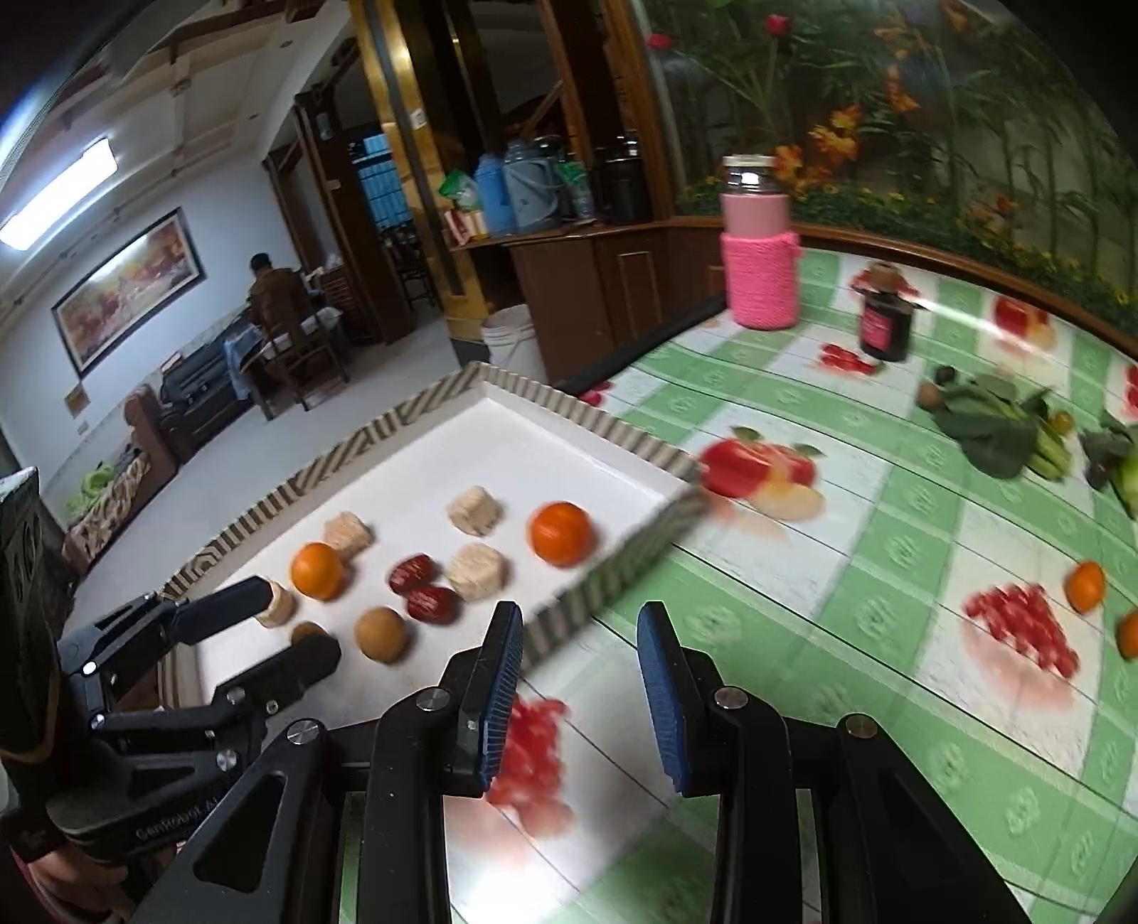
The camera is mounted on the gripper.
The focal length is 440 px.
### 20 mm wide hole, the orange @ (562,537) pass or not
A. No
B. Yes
A.

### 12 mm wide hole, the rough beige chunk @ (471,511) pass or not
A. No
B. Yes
A.

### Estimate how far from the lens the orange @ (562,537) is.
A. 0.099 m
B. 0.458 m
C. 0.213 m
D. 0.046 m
C.

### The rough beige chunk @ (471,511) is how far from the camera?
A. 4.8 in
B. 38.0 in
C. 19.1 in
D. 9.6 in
D.

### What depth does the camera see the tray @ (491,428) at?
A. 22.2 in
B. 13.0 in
B.

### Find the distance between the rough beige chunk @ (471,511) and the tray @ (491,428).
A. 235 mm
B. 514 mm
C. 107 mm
C.

